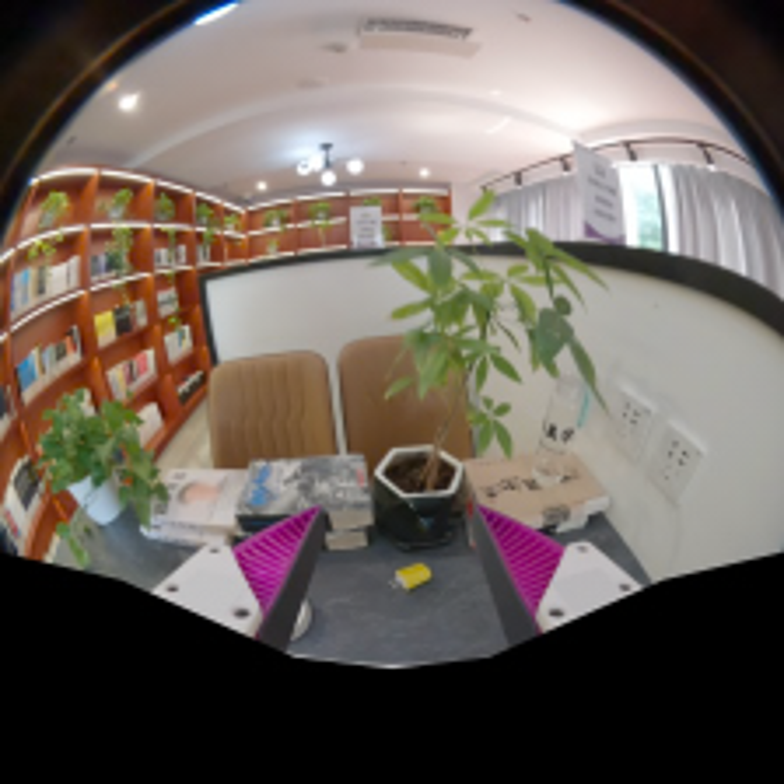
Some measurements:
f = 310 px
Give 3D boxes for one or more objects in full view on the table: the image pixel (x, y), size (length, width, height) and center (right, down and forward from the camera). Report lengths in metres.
1. small yellow object: [418, 575], [0.046, 0.030, 0.021], [0.029, 0.253, 0.358] m

